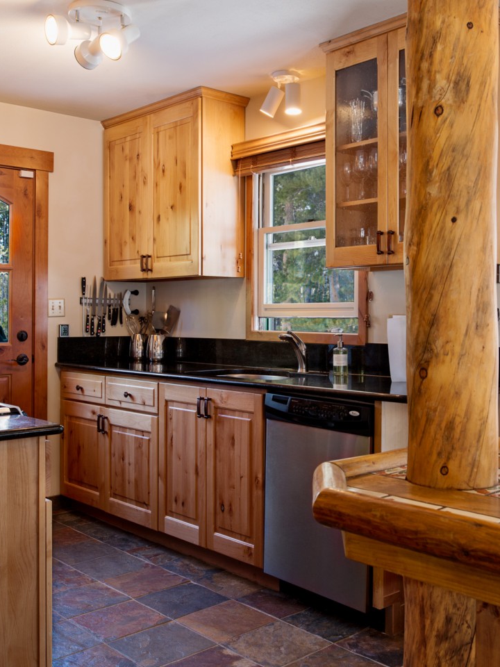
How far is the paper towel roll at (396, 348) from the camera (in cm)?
303.1
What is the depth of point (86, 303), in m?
4.586
